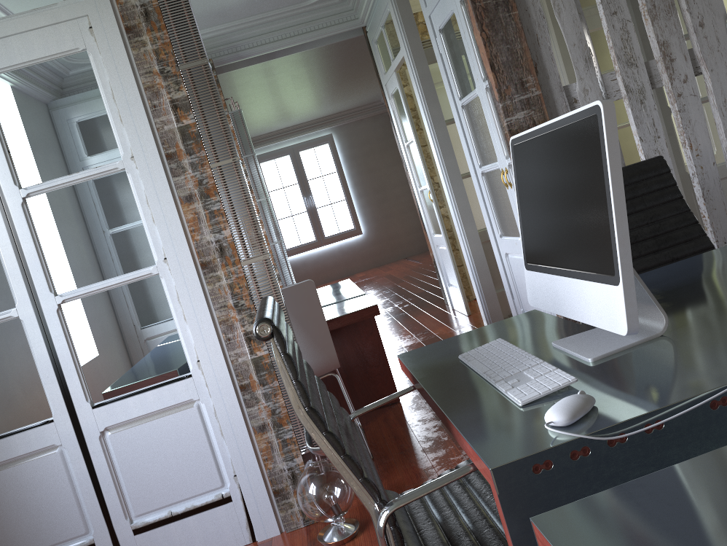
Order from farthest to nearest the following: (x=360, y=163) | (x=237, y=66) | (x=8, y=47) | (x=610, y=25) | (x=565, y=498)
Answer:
1. (x=360, y=163)
2. (x=237, y=66)
3. (x=610, y=25)
4. (x=8, y=47)
5. (x=565, y=498)

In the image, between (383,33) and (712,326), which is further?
(383,33)

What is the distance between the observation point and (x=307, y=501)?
238 centimetres

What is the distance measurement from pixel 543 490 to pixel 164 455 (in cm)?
198

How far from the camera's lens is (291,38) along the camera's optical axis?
580 cm

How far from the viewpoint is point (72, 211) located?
8.24 feet

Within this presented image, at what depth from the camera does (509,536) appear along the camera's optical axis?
99 cm

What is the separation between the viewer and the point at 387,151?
1228 cm

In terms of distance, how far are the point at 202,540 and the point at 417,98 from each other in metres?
3.43

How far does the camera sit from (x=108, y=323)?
2556 mm

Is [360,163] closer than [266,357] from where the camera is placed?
No

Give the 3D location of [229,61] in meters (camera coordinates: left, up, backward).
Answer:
(1.23, 1.93, -5.80)

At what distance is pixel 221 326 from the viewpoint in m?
2.57

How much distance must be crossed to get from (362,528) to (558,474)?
1.68 meters

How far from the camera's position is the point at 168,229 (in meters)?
2.53

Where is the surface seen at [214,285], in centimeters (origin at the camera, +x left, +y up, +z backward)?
(59, -5, -255)

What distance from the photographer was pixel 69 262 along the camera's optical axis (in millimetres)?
2524

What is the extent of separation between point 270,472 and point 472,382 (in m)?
1.49

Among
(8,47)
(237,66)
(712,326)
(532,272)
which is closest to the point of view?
(712,326)

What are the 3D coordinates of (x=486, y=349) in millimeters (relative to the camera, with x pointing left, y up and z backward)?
(-296, -184, -1568)

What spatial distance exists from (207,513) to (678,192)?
2.18m

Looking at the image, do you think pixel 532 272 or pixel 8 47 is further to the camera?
pixel 8 47

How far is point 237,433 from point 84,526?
69 cm
